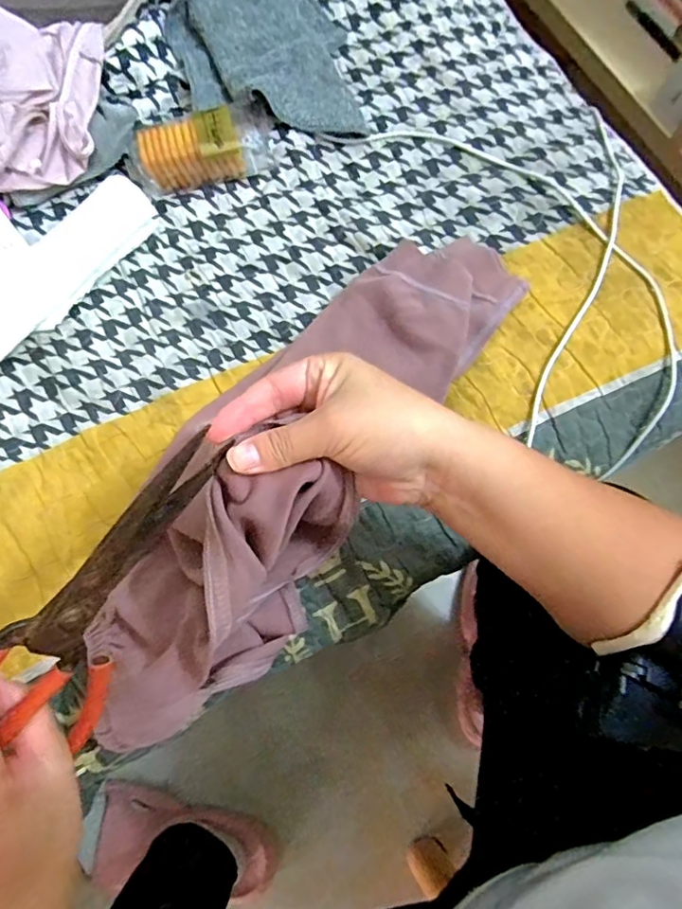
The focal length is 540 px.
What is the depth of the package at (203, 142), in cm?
47.4
